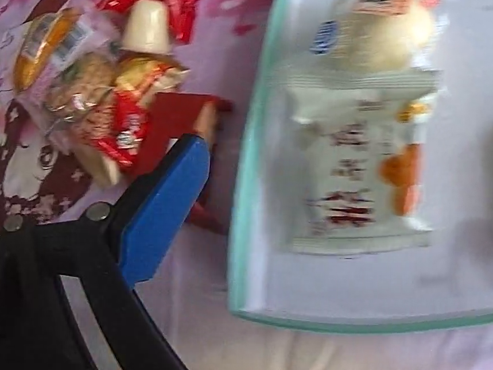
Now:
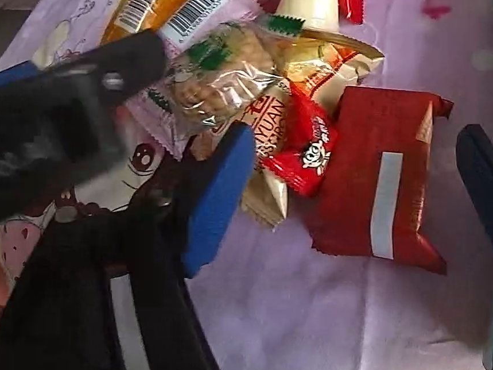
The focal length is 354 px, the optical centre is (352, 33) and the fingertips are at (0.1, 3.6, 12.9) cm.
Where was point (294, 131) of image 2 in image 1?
[116, 124]
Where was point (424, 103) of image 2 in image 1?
[202, 102]
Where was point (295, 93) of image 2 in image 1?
[119, 98]
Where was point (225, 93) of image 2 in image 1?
[76, 99]
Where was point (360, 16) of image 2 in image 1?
[189, 37]
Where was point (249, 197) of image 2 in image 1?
[97, 172]
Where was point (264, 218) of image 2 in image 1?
[102, 184]
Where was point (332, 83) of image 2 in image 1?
[153, 90]
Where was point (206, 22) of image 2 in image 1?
[78, 49]
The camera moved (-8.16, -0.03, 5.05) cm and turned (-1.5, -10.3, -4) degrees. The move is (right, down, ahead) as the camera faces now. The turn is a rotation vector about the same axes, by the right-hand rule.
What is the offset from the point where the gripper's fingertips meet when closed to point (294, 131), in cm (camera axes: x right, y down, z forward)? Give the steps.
Same point in image 1: (116, 124)
Lens distortion: too large to triangulate
Estimated depth ≈ 13.2 cm
Right of the camera ≈ -2.3 cm
Down from the camera ≈ 3.8 cm
Offset = (right, down, depth) − fingertips = (-2.3, 3.8, 13.2) − (0.1, 3.6, 12.9) = (-2.4, 0.2, 0.3) cm
Between the fingers? maybe
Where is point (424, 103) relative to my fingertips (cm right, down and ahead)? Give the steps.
Same point in image 1: (202, 102)
Lens distortion: too large to triangulate
Estimated depth ≈ 14.4 cm
Right of the camera = (x − centre x) × depth / focal length = (424 − 352) × 14.4 / 354 = 2.9 cm
Down from the camera = (y − centre y) × depth / focal length = (103 − 33) × 14.4 / 354 = 2.8 cm
Offset = (right, down, depth) − fingertips = (2.9, 2.8, 14.4) − (0.1, 3.6, 12.9) = (2.8, -0.8, 1.5) cm
Between the fingers? no
